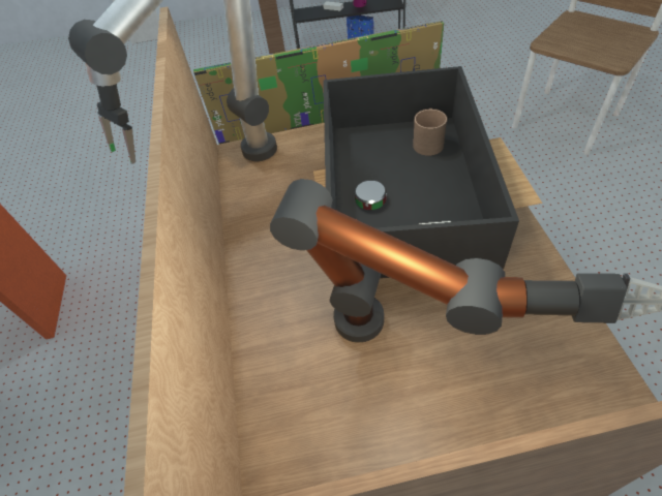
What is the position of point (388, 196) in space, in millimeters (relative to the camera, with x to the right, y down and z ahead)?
(157, -140, 1275)

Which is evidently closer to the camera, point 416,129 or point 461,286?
point 461,286

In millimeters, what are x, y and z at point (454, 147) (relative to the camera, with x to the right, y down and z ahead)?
(364, -297, 1376)

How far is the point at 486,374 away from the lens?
3.090 feet

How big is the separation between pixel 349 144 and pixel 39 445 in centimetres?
151.9

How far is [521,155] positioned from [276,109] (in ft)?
4.486

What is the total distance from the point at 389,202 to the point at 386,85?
14.53 inches

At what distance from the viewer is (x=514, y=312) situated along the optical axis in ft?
2.377

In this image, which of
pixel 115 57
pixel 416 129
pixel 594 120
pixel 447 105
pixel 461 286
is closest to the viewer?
pixel 461 286

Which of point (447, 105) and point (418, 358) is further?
point (447, 105)

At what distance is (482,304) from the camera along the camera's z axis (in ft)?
2.301

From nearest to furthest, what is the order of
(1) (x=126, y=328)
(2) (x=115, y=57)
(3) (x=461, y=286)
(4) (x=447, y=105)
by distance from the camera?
(3) (x=461, y=286), (2) (x=115, y=57), (4) (x=447, y=105), (1) (x=126, y=328)

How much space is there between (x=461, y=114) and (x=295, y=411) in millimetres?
929

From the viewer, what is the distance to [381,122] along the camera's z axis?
1.471 meters

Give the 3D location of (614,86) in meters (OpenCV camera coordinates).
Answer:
(1.231, -0.702, 2.027)

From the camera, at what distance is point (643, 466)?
2.944 ft

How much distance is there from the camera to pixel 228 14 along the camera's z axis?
1.135 m

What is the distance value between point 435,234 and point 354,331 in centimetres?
26.9

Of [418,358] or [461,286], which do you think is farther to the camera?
[418,358]

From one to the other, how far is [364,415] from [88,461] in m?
1.218

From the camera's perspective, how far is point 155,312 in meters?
0.607

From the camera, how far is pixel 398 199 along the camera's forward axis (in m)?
1.264

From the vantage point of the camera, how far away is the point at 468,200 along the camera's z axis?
4.060 feet
